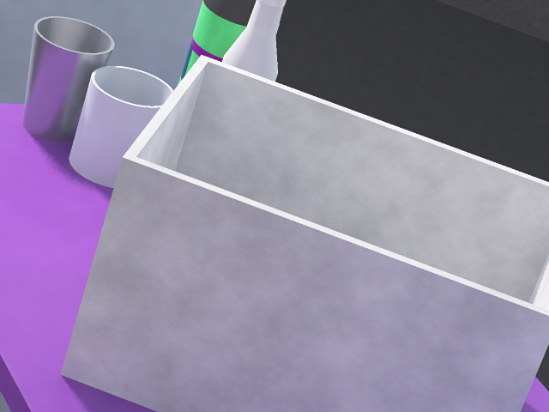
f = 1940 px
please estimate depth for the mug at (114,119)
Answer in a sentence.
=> Relative to the camera, the mug at (114,119) sits at a depth of 1.99 m.
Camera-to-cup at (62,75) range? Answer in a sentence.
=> Looking through the camera, the cup at (62,75) is about 2.03 m away.
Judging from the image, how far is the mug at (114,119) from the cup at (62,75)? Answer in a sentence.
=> The distance of the mug at (114,119) from the cup at (62,75) is about 0.09 m.
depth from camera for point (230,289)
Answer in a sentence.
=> Point (230,289) is at a depth of 1.63 m.
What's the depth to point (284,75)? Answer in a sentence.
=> From the lens, point (284,75) is about 4.49 m away.
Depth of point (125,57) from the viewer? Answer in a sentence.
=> The estimated depth of point (125,57) from the camera is 2.57 m.
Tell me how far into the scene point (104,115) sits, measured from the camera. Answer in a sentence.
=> Measured from the camera, point (104,115) is 1.99 m away.
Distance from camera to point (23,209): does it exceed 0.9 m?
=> yes
